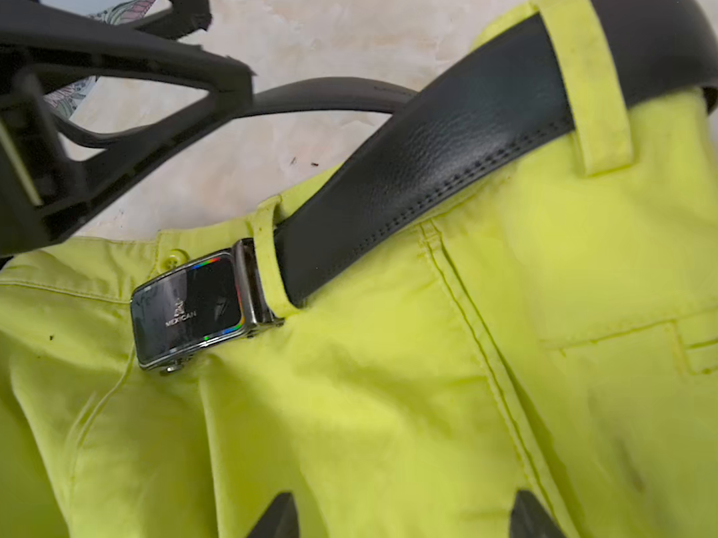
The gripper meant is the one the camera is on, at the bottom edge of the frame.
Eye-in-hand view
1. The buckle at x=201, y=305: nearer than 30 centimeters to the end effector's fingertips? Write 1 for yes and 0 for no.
1
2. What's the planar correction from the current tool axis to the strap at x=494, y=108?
right: 0.9 inches; up: 2.7 inches
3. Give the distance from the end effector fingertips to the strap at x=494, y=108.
3.8 inches
